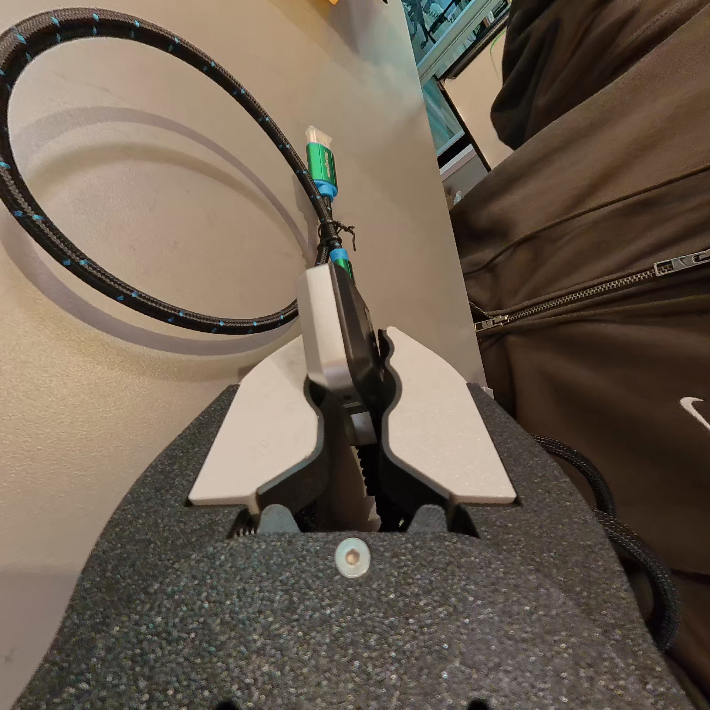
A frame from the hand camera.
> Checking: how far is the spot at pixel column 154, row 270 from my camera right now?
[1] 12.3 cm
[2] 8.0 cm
1
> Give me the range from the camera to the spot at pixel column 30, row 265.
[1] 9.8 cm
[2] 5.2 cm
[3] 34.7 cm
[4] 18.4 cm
1
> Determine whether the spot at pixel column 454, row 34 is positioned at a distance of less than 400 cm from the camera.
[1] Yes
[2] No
1
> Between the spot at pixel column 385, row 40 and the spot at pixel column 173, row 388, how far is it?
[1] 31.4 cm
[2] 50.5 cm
2
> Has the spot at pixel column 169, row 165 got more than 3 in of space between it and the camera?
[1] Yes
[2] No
1
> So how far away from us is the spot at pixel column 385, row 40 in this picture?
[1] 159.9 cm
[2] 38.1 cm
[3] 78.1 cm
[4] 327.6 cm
2
